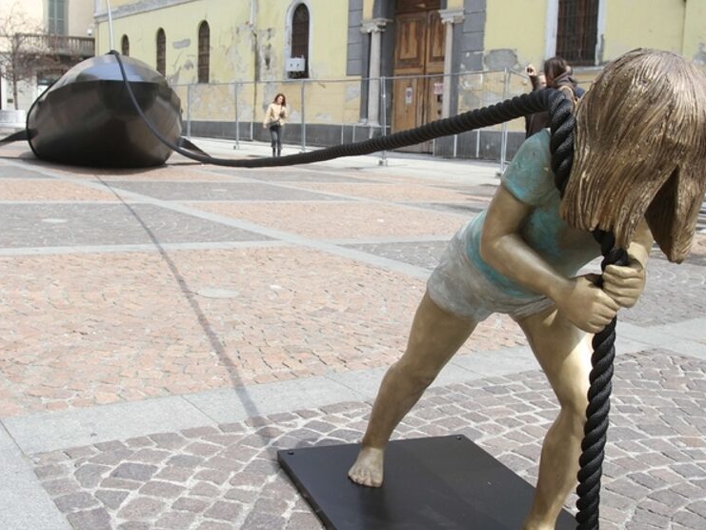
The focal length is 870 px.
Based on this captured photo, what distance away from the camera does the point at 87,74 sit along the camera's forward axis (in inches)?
509

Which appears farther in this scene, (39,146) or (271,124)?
(271,124)

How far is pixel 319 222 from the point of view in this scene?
917 cm

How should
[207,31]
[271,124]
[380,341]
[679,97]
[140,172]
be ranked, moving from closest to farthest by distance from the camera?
[679,97], [380,341], [140,172], [271,124], [207,31]

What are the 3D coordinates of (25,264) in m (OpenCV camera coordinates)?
(-2.35, 0.00, 6.23)

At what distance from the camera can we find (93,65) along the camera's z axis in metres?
13.2

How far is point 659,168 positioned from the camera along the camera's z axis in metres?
1.78

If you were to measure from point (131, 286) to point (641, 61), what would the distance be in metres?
4.44

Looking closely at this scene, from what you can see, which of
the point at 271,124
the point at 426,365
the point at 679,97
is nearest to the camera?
the point at 679,97

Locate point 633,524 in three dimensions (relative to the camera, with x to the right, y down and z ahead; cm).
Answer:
(87, 81, 269)

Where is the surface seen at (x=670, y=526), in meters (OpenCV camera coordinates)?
(0.98, 0.81, 2.68)

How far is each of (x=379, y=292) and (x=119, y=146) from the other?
872 cm

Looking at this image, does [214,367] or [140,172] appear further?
[140,172]

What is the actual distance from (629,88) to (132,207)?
8.50 m

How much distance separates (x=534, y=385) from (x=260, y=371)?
4.23ft

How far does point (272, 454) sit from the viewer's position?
312 cm

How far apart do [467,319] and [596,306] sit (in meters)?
0.70

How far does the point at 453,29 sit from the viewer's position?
20.8 m

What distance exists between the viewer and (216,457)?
10.0 feet

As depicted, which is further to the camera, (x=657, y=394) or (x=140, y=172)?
(x=140, y=172)

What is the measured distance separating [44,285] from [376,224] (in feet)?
14.3

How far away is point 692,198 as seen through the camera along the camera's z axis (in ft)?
6.03

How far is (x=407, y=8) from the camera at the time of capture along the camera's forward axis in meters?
22.8
